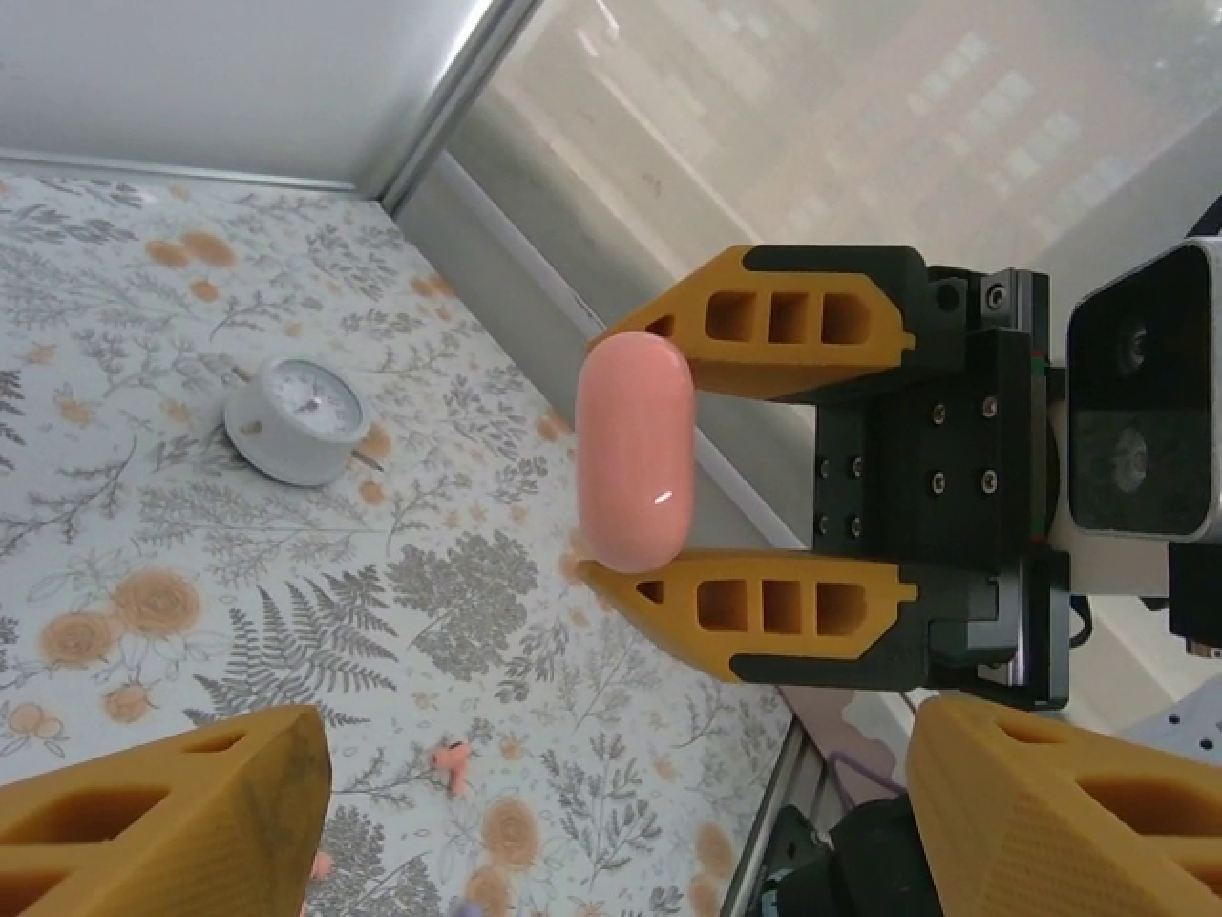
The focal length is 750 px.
Looking at the picture, what's the actual width of the pink case?
[1] 34 mm [2] 20 mm
Answer: 2
What is the length of the pink case at its widest or tallest, whichever is longer?
[1] 19 mm [2] 9 mm [3] 93 mm [4] 43 mm
Answer: 4
